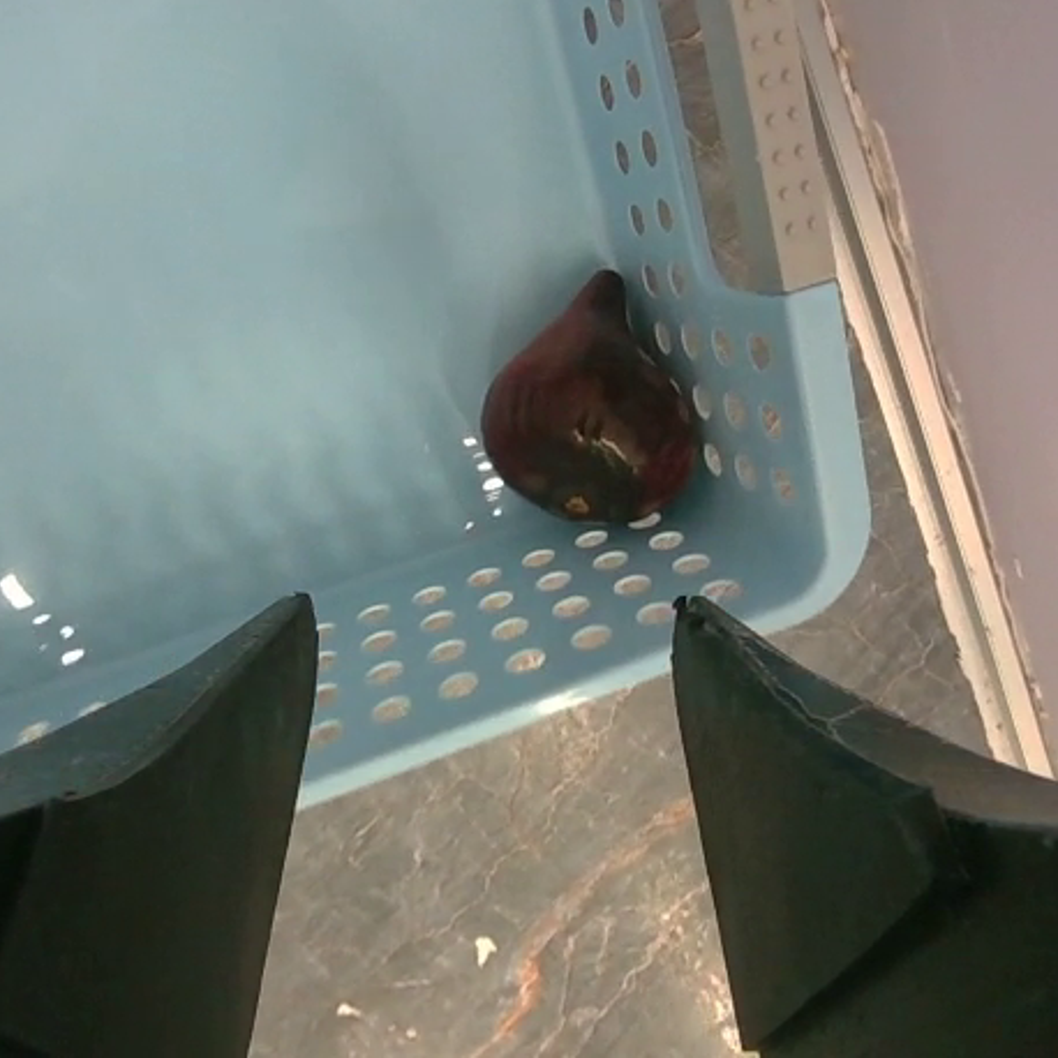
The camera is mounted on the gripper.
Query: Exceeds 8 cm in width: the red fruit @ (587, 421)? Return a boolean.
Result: False
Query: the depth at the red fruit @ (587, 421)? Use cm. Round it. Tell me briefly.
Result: Approximately 21 cm.
